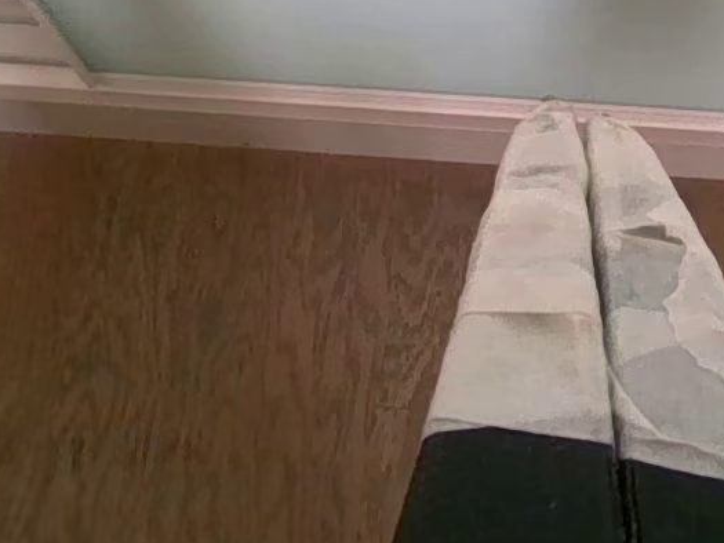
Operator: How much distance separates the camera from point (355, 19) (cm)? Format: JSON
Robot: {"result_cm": 66.0}
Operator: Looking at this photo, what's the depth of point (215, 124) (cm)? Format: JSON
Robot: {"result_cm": 80.7}
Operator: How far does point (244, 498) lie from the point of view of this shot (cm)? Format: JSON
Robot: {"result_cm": 72.4}
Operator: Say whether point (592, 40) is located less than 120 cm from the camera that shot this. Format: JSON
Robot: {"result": true}
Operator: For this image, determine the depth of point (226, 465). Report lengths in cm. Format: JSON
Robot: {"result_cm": 73.5}
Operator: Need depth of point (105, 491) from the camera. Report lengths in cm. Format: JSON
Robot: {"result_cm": 73.9}
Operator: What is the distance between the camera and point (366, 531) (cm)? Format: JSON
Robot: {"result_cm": 70.4}
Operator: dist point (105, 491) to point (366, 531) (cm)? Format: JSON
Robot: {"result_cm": 20.5}
